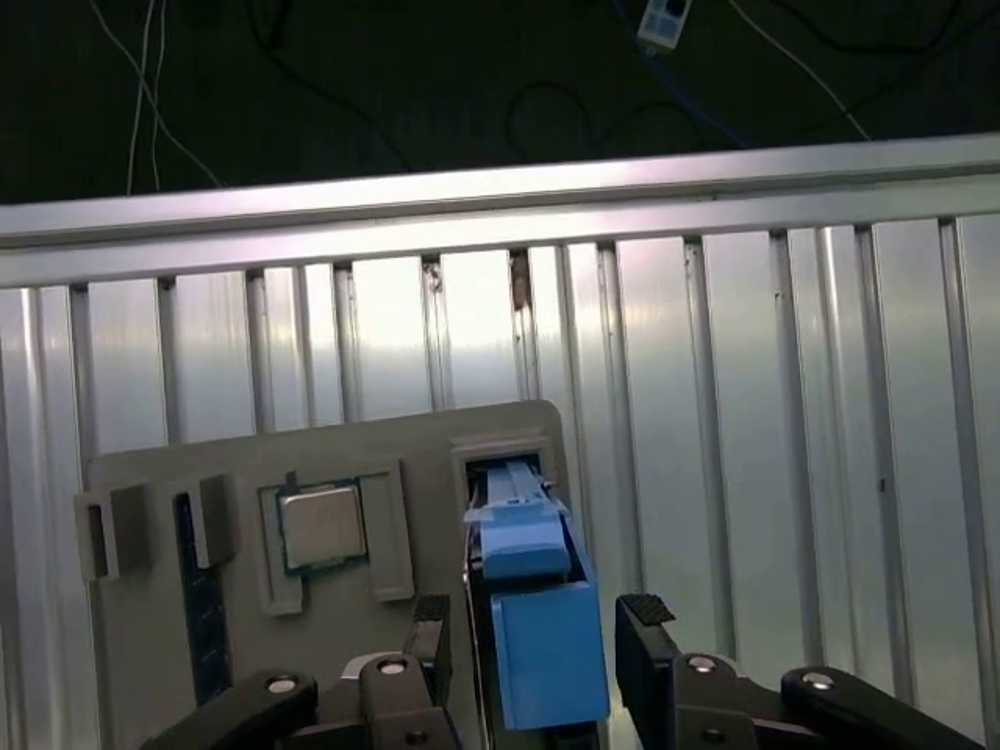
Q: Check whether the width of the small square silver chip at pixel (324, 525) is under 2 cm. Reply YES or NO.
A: NO
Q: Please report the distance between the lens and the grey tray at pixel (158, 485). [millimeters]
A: Its depth is about 267 mm.
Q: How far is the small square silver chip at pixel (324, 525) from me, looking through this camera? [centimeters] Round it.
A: Somewhere near 26 cm.
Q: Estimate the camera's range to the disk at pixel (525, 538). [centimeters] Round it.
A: It's roughly 12 cm from the lens.
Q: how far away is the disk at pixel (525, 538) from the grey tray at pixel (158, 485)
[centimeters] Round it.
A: Roughly 21 cm.
